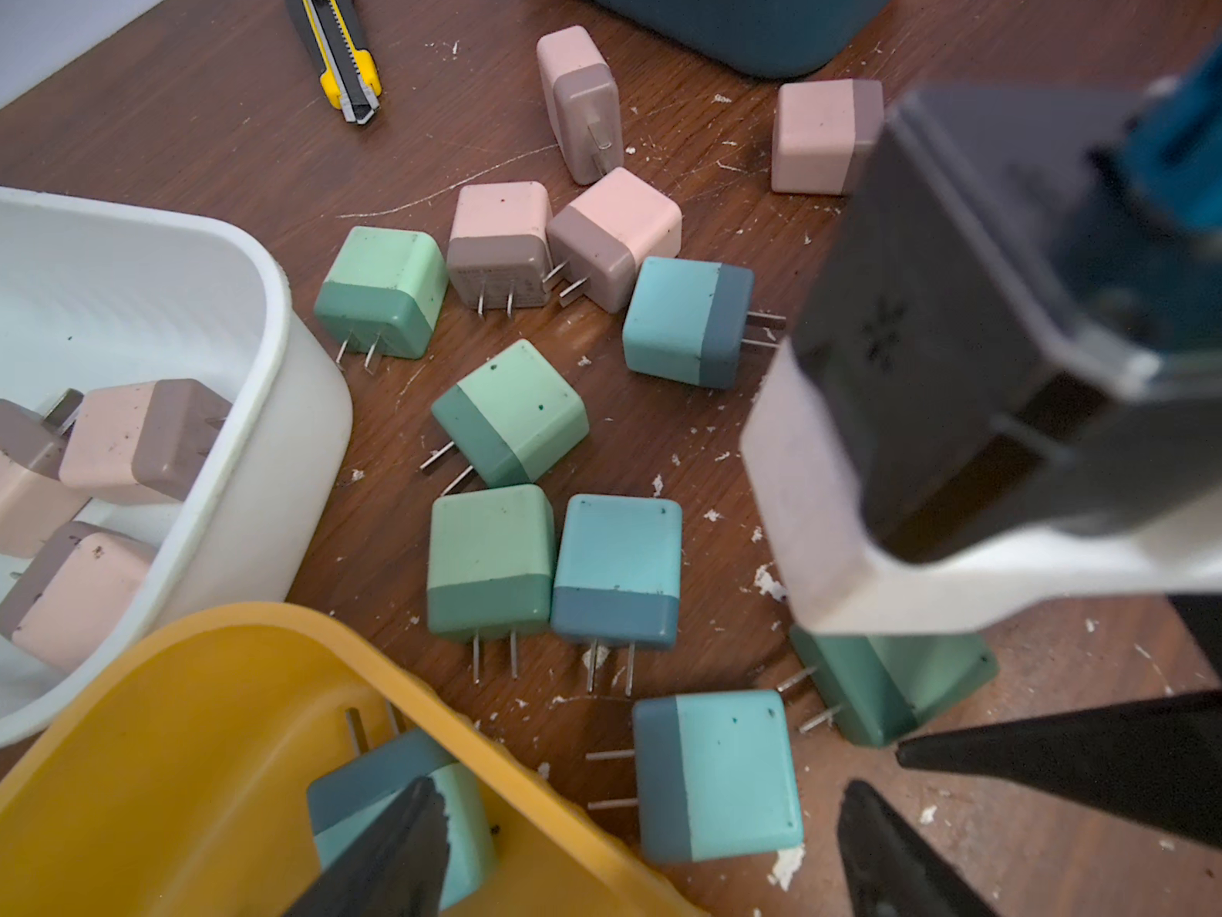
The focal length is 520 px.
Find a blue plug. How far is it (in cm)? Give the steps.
Position in the image: (725, 774)
Endpoints: (637, 783), (793, 768)
Apparent span = √((793 − 637)² + (783 − 768)²) = 157 px
Real span ≈ 4.4 cm
Distance = focal length × real span / apparent span = 520 × 4.4 / 157 = 14.6 cm
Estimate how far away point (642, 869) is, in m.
0.107
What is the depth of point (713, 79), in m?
0.281
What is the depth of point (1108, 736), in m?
0.093
